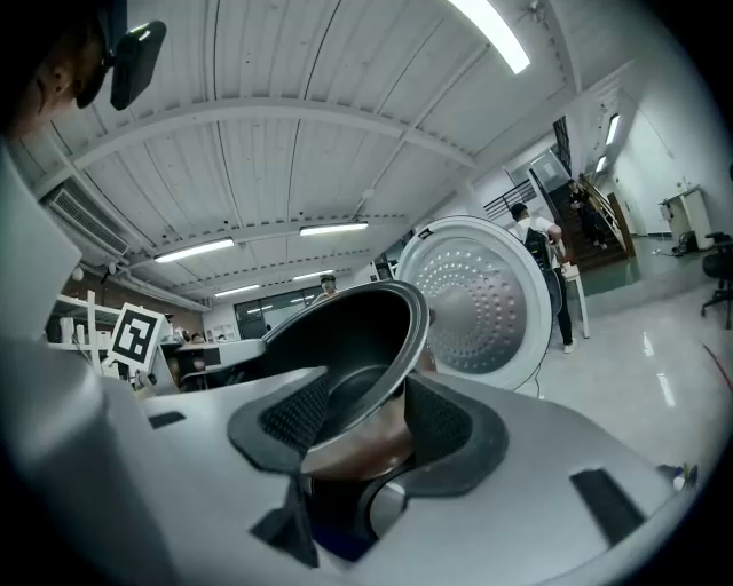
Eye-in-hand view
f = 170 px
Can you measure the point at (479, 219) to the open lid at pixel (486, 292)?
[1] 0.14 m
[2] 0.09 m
2
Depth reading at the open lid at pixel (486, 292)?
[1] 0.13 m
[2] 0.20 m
2
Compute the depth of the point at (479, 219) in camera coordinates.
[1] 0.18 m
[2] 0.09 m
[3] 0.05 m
1
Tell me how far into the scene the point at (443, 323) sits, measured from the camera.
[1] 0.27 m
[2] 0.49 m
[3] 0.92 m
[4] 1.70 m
1
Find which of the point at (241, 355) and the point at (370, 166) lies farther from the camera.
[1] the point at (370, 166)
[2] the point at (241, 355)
1
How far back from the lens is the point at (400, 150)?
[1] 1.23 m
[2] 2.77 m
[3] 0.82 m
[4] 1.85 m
4
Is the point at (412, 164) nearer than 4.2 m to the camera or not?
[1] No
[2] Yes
2
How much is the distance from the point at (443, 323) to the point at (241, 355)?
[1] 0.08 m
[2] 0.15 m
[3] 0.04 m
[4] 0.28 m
4
